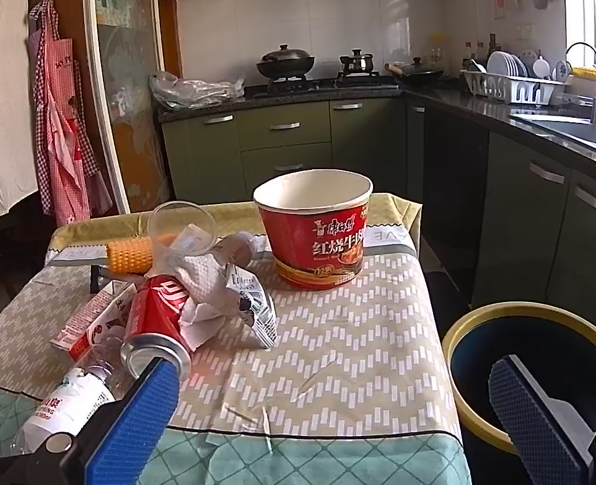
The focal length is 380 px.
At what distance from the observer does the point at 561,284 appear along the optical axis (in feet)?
2.38

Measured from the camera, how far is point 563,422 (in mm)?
65

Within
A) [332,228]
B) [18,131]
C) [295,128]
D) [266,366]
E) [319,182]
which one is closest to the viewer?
[266,366]

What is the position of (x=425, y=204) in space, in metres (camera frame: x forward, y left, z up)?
(1.710, -0.592, 0.181)

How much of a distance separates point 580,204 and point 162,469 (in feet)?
2.72

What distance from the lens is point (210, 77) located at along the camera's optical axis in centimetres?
218.8

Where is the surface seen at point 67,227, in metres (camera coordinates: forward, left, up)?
(0.662, 0.460, 0.034)

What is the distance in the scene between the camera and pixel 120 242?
466 millimetres

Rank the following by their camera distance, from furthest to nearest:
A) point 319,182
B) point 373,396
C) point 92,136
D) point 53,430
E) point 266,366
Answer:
1. point 92,136
2. point 319,182
3. point 266,366
4. point 373,396
5. point 53,430

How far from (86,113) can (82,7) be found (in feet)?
1.39

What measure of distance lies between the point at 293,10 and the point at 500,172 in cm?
170.2

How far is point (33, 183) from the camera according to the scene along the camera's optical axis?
47.61 inches

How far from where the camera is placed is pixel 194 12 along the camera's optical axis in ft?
6.59

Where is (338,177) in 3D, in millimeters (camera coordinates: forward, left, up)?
(467, -49, 81)

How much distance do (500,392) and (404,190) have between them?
2010 millimetres

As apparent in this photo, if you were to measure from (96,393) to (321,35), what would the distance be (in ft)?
7.55

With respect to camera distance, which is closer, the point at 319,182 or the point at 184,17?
the point at 319,182

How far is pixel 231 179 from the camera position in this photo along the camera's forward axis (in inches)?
77.84

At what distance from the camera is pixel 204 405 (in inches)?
11.79

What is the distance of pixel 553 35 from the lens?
1.17 meters

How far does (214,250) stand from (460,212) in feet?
3.71

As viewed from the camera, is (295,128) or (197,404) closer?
(197,404)

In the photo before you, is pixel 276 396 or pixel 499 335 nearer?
pixel 276 396
